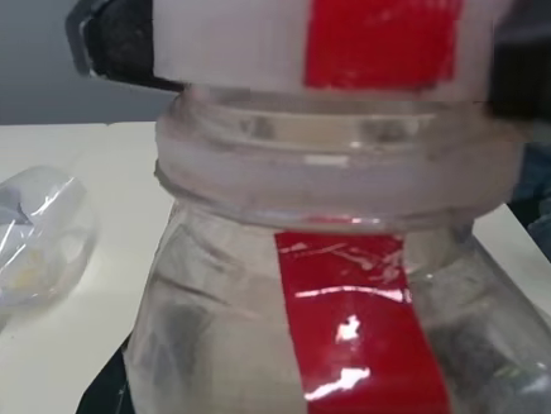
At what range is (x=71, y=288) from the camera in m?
0.307

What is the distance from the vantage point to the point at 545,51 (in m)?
0.052

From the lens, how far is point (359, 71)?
0.066 m

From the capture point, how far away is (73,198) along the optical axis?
12.80 inches

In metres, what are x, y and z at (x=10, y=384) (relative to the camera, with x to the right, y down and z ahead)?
(-0.134, 0.089, 0.236)

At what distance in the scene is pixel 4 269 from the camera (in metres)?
0.265

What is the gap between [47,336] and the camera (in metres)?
0.268

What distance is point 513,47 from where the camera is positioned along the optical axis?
2.21 inches

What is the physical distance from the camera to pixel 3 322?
0.909 feet

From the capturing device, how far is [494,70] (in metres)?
0.064
